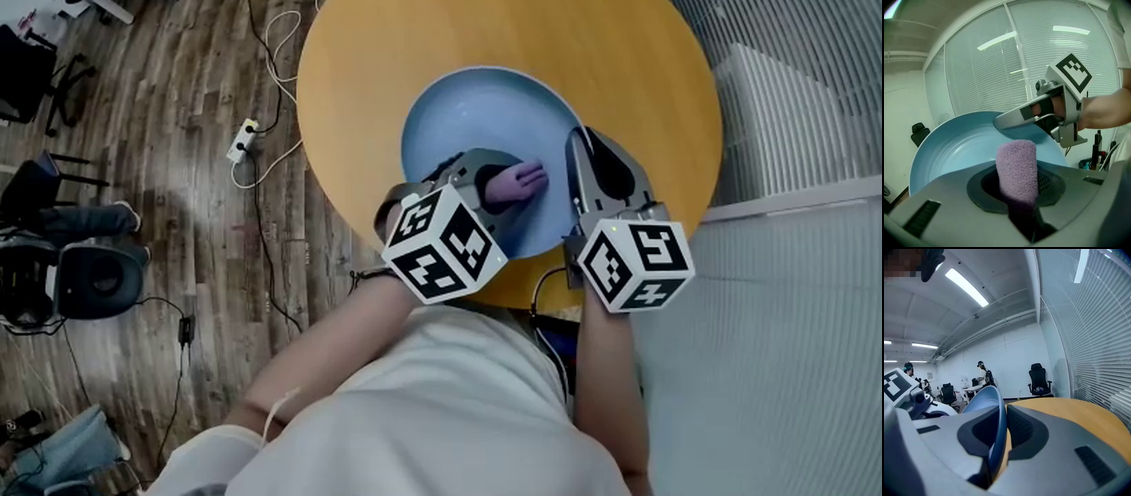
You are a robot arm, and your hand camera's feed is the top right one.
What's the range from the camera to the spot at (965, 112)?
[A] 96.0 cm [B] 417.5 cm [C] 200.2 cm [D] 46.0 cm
A
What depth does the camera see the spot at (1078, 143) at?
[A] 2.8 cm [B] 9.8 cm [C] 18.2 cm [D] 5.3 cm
B
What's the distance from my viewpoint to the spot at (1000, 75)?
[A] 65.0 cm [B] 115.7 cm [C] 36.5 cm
A
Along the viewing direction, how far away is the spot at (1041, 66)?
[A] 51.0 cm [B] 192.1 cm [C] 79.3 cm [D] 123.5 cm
A
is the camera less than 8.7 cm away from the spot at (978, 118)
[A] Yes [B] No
B
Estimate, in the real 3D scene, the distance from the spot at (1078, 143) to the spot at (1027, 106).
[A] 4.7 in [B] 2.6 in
A
